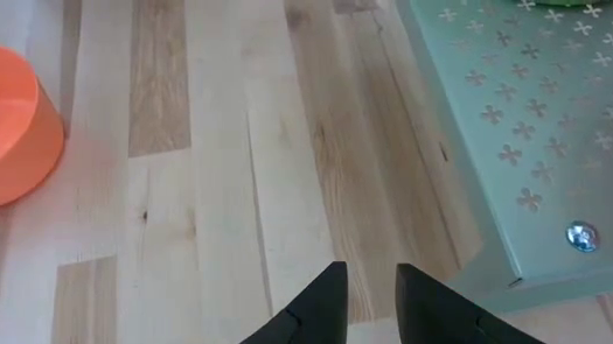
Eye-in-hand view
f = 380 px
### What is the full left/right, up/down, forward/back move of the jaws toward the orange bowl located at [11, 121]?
Left by 0.252 m; up by 0.021 m; forward by 0.192 m

